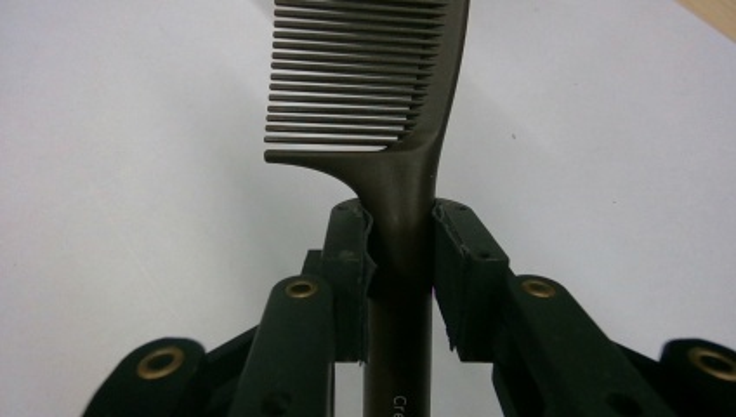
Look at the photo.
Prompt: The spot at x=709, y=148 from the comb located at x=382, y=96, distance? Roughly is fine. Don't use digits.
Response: twenty-four centimetres

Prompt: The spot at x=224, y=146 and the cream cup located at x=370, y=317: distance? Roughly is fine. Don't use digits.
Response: cream cup not visible

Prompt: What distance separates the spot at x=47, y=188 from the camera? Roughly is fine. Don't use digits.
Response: eighteen centimetres

